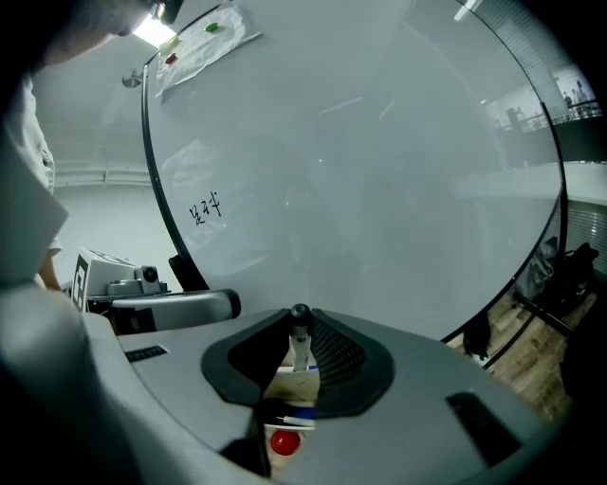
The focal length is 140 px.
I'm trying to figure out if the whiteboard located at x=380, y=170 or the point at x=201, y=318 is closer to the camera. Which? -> The point at x=201, y=318
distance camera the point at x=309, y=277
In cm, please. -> About 15.0 cm
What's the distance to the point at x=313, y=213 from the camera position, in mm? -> About 135 mm
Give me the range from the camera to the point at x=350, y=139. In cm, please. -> About 11.6 cm
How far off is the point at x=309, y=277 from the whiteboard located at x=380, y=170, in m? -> About 0.129 m
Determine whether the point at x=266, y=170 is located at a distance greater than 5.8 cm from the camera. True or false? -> True
